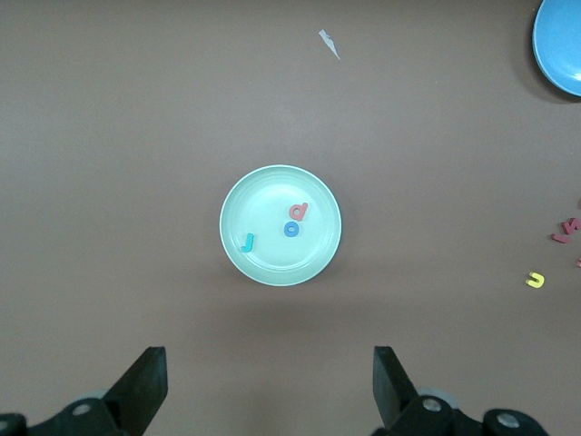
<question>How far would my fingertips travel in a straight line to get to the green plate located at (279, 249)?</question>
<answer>42.8cm</answer>
